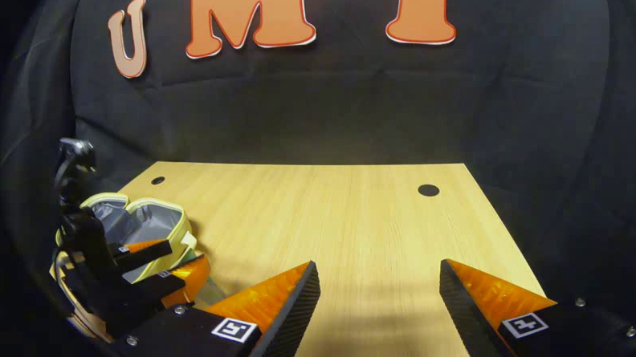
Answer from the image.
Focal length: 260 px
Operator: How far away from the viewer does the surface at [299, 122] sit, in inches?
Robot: 26.7 inches
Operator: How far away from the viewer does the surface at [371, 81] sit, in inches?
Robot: 22.1 inches
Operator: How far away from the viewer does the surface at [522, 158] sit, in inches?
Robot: 24.0 inches
